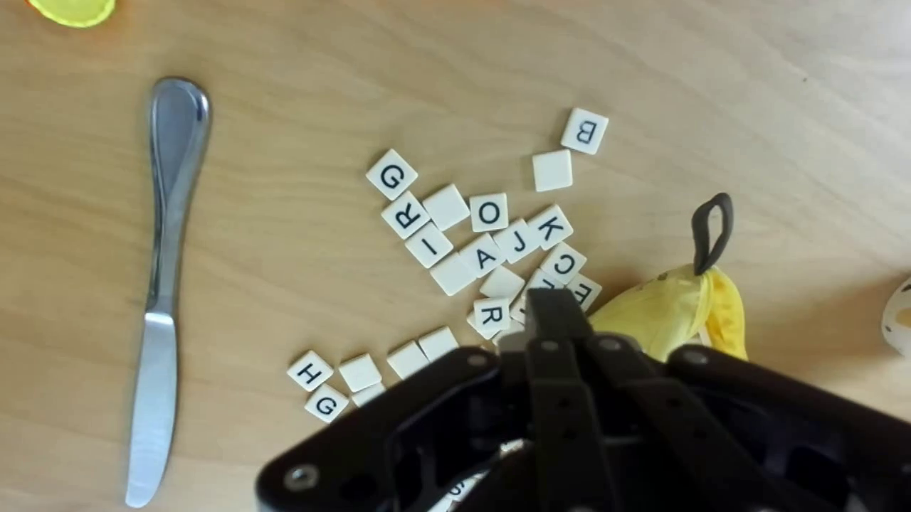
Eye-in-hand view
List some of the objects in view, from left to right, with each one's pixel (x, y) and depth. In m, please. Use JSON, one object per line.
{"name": "silver butter knife", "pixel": [179, 110], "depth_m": 0.234}
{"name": "white letter tile", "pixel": [309, 371], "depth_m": 0.289}
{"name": "white letter tile", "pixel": [326, 403], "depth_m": 0.297}
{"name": "white letter tile", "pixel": [391, 175], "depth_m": 0.254}
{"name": "white letter tile", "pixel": [406, 215], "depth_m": 0.262}
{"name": "white letter tile", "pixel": [428, 245], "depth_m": 0.268}
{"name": "white letter tile", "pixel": [482, 255], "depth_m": 0.273}
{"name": "white letter tile", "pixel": [489, 212], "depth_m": 0.264}
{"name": "white letter tile", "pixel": [519, 240], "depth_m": 0.270}
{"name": "white letter tile", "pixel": [551, 225], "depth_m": 0.269}
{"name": "white letter tile", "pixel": [564, 262], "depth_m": 0.277}
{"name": "white letter tile", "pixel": [584, 131], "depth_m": 0.253}
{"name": "yellow plush toy", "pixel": [664, 313], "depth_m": 0.250}

